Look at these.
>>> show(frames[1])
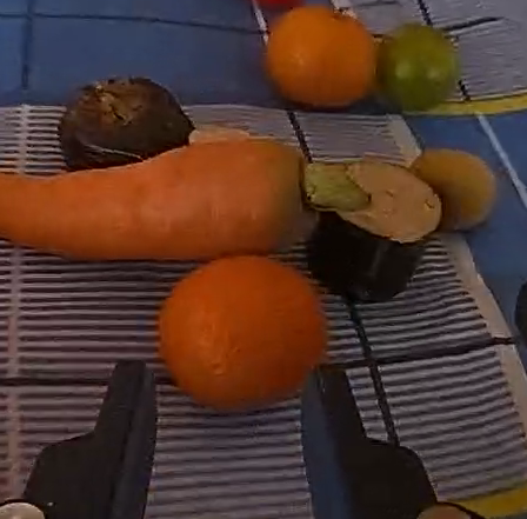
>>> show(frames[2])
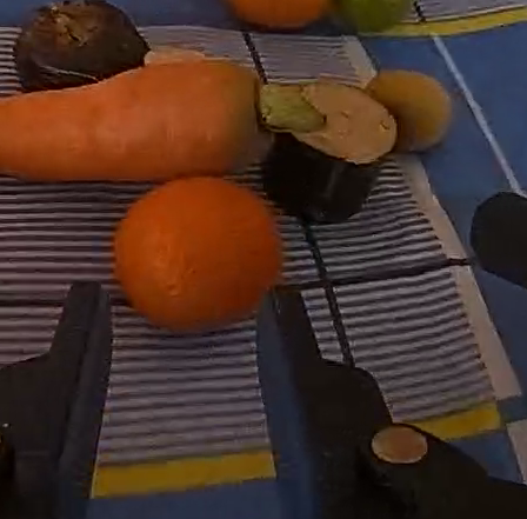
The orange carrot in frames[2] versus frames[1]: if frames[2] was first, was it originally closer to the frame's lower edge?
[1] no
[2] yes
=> 1
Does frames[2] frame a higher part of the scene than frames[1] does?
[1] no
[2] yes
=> 1
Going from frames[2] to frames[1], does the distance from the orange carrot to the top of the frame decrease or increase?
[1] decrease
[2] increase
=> 2
